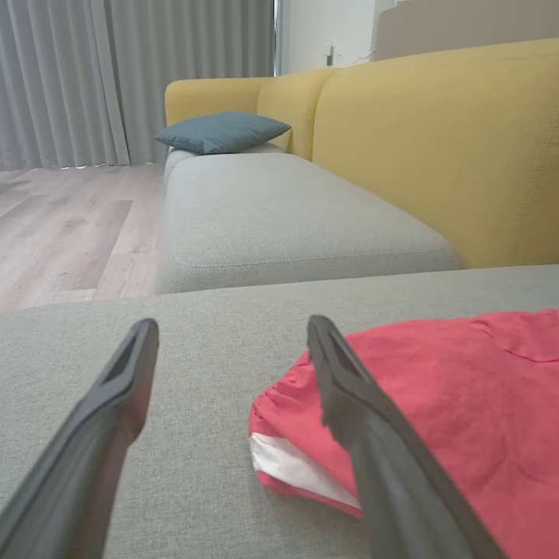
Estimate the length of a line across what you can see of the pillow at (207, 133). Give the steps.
Actual span ~ 65.3 cm
Opposite edges: (154, 137), (290, 128)
Apparent span = sqrt((290 - 154)**2 + (137 - 128)**2) = 136 px
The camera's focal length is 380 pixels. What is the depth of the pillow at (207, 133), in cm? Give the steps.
Depth = focal length * actual span / apparent span = 380 * 65.3 / 136 = 182.5 cm
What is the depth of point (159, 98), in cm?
339.9
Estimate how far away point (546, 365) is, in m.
0.257
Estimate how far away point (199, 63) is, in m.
3.309
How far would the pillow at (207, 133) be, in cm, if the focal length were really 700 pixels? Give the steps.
Depth = focal length * actual span / apparent span = 700 * 65.3 / 136 = 336.1 cm
